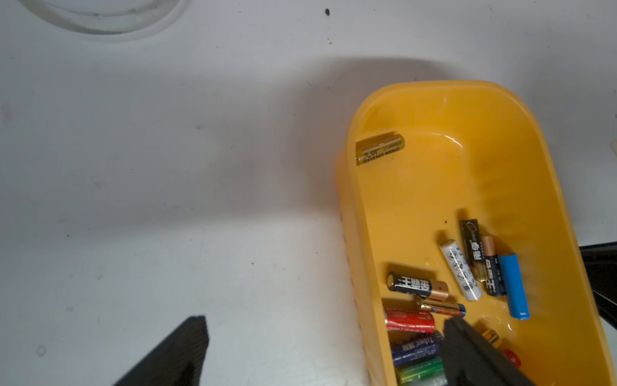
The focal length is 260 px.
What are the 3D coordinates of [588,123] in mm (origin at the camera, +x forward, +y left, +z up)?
(292, -344, 80)

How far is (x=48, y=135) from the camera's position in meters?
0.19

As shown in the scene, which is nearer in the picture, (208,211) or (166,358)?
(166,358)

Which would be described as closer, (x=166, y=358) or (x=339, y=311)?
(x=166, y=358)

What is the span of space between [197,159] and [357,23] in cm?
19.4

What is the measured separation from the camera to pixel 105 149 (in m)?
0.19

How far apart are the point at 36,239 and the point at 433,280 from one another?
0.28 metres

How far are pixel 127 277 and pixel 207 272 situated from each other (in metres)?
0.05

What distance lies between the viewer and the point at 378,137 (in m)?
0.23

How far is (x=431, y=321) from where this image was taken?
20.1cm

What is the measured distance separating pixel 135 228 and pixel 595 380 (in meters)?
0.33

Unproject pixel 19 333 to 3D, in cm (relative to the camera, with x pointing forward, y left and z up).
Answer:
(16.9, 17.0, -7.7)

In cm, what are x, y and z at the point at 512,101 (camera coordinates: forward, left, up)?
(18.7, -15.7, 6.6)

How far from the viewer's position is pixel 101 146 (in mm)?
191

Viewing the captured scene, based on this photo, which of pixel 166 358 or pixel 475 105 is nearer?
pixel 166 358

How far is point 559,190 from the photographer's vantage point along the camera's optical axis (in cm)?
18.2

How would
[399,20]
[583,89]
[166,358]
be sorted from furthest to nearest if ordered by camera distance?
[583,89], [399,20], [166,358]

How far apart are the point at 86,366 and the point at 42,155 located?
0.13 meters

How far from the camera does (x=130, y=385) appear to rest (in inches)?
2.77

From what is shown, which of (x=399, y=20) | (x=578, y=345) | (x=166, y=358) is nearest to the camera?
(x=166, y=358)

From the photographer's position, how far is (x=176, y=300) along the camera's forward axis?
0.610 ft

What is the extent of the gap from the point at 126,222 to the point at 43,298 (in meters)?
0.06

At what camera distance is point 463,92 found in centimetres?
18.7
